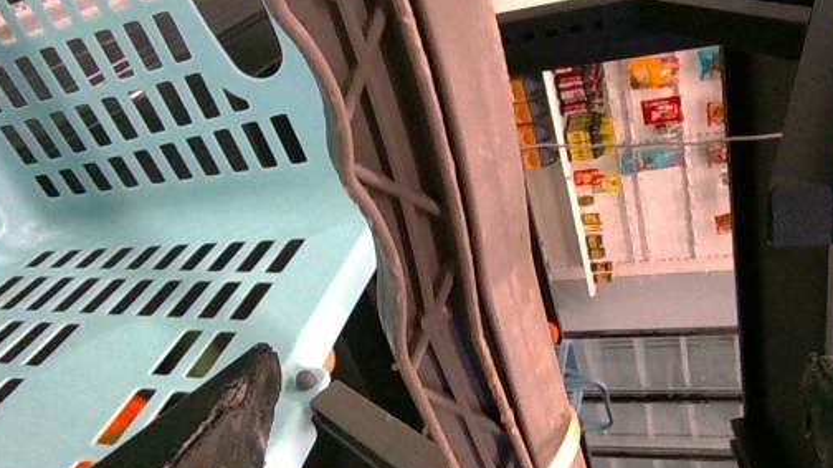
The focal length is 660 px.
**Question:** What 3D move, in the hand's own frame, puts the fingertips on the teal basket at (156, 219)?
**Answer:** 0.172 m to the left; 0.092 m down; 0.213 m forward.

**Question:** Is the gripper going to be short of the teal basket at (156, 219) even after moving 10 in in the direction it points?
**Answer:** No.

